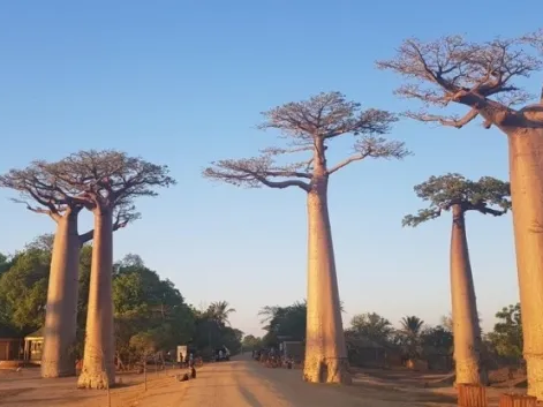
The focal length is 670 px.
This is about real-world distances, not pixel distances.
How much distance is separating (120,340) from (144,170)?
1161cm

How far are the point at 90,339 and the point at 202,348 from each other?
31.2m

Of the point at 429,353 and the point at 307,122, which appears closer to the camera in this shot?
the point at 307,122

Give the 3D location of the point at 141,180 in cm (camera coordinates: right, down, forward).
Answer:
(-556, -98, 2849)

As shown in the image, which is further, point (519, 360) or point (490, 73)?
point (519, 360)

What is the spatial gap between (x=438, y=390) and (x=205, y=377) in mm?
8890

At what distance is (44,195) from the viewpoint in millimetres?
30679

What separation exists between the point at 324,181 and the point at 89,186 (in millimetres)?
9941

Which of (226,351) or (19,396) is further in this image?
(226,351)

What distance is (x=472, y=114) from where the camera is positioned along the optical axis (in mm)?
17257

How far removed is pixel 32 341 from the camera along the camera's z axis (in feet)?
136

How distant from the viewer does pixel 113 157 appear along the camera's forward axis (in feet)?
90.1

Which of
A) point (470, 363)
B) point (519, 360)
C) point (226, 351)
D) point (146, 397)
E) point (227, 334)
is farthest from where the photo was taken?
point (227, 334)

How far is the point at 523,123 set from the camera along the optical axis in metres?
16.5

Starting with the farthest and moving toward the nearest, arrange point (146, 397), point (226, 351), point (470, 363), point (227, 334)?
point (227, 334), point (226, 351), point (470, 363), point (146, 397)

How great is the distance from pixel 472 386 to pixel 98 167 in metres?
17.3

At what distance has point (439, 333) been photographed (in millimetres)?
53522

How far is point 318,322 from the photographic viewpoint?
23707 mm

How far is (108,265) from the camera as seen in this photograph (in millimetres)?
26380

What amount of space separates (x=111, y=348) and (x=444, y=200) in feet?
48.5

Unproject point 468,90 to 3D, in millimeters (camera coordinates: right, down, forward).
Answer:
(4881, -2802, 16906)

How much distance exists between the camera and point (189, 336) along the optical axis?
4065 cm

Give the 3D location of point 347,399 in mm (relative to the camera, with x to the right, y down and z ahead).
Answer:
(2018, 5217, 18014)
